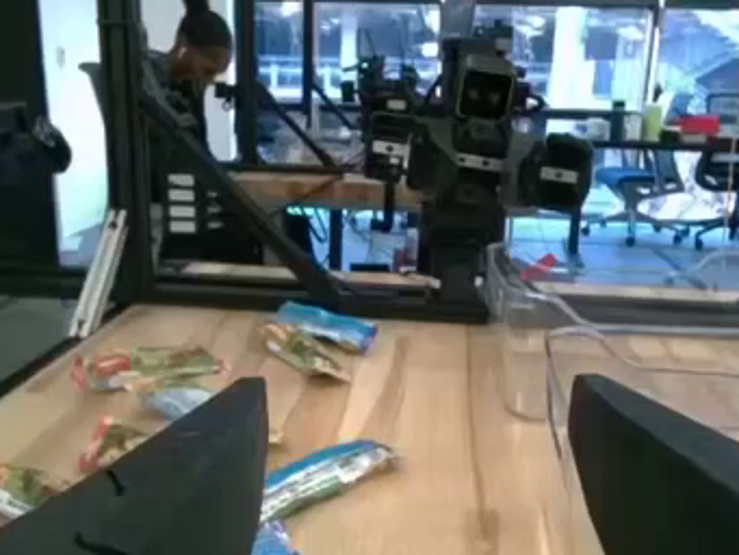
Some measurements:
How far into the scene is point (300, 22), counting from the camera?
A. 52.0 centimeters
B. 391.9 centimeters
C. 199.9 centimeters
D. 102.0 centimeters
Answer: B. 391.9 centimeters
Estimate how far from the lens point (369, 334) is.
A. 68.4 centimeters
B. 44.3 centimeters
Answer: A. 68.4 centimeters
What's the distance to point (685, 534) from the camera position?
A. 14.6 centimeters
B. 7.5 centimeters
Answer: B. 7.5 centimeters
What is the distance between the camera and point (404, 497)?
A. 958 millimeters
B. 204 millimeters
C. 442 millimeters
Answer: C. 442 millimeters
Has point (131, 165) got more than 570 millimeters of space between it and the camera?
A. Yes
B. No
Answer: A. Yes
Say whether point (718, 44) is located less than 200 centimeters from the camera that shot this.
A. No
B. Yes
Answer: A. No
